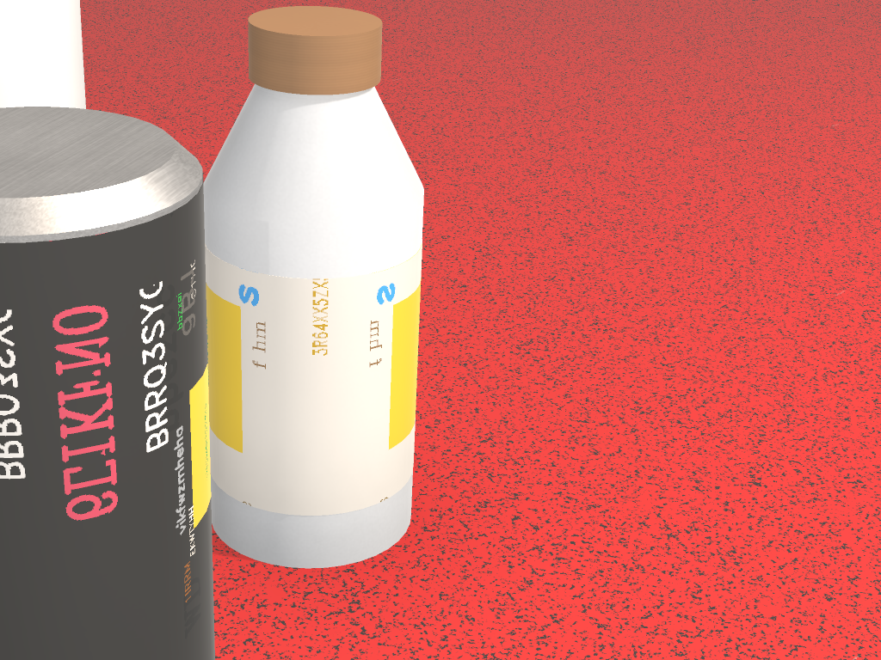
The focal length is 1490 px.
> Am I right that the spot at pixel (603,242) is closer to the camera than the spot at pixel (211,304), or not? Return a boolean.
false
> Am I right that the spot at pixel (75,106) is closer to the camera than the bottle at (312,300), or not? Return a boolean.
false
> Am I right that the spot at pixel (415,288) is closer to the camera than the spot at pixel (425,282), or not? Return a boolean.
true
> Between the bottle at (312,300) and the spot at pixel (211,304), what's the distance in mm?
approximately 30 mm
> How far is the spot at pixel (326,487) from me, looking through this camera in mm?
approximately 353 mm
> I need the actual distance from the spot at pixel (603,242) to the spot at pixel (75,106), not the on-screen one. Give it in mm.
approximately 205 mm
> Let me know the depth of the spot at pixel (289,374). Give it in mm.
approximately 341 mm
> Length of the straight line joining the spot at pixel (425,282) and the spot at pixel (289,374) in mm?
approximately 195 mm
